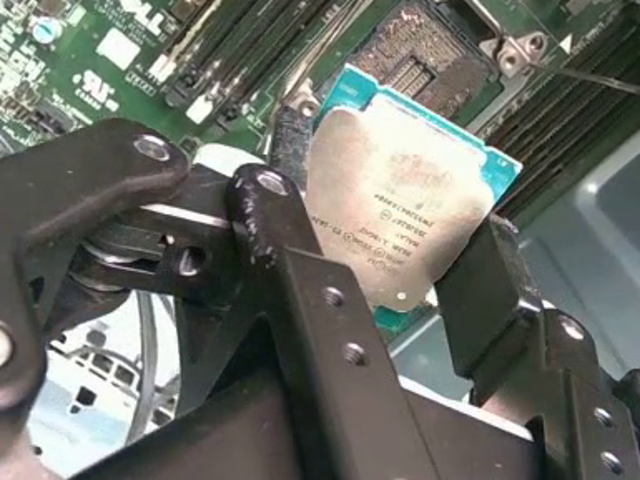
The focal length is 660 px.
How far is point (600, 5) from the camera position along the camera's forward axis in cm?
26.0

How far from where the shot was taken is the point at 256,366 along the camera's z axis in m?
0.090

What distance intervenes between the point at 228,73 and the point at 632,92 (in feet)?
0.565

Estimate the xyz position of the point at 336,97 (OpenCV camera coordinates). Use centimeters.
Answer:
(0.3, -2.9, 13.4)

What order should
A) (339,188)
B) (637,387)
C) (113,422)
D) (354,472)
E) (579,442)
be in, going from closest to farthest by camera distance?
(354,472) < (579,442) < (637,387) < (339,188) < (113,422)

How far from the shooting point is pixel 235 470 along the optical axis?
66mm

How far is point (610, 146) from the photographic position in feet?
0.952

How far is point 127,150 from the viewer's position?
101 millimetres

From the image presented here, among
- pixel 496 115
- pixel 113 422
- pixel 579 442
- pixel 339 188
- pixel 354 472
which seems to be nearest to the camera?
pixel 354 472

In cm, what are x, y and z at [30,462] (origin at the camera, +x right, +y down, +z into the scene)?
(-2.8, 2.1, 6.4)

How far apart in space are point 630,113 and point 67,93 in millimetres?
241

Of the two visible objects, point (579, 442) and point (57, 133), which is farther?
point (57, 133)

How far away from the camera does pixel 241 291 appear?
97 mm

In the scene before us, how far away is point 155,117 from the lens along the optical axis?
11.00 inches

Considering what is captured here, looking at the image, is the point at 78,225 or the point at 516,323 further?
the point at 516,323

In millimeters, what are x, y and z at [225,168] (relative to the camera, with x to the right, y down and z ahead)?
(-18, -13, 123)

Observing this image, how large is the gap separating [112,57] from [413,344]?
0.190 meters

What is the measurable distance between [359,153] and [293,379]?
0.071 metres

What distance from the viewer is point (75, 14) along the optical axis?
0.258 m

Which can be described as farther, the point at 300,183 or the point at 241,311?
the point at 300,183

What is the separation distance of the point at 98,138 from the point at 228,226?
0.024 metres

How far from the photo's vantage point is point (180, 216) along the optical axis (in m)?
0.104

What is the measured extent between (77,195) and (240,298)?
0.088ft
